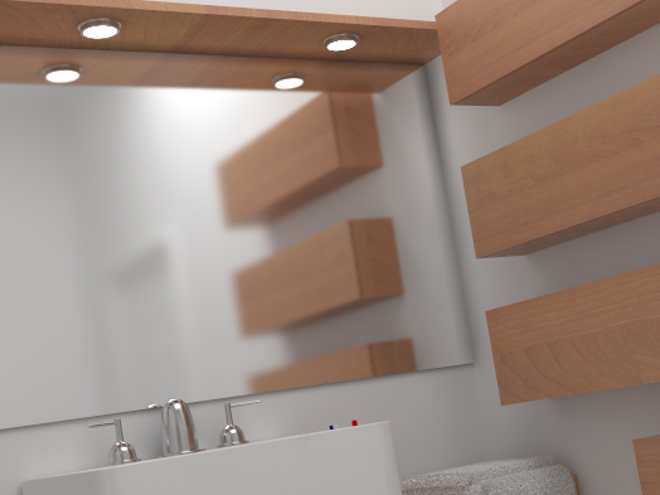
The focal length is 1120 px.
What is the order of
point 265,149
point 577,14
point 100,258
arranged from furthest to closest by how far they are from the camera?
1. point 265,149
2. point 100,258
3. point 577,14

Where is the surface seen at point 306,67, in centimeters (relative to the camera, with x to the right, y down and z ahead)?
(-6, -49, 309)

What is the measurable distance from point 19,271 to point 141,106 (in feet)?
1.72

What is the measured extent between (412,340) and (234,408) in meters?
0.56

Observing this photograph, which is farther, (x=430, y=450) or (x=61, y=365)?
(x=430, y=450)

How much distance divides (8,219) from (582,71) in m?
1.40

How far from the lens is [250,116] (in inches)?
117

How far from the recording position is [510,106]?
296 centimetres

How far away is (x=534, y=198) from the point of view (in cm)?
265

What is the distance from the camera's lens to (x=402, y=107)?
3218mm

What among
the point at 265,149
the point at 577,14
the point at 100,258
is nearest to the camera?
the point at 577,14

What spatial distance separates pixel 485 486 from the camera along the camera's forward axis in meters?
2.64

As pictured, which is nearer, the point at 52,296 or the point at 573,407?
the point at 52,296

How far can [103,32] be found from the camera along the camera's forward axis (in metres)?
2.66

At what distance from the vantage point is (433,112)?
3.26 metres

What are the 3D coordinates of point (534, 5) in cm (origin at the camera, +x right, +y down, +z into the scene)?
(48, -57, 261)

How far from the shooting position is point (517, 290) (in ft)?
9.76

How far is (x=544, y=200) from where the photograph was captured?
2615 millimetres

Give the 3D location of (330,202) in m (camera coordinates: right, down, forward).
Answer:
(0.00, -0.12, 3.03)

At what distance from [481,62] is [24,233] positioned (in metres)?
1.17

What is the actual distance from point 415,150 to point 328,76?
328 millimetres

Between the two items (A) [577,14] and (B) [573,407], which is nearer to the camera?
(A) [577,14]

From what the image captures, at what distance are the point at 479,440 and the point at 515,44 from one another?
1.12 m
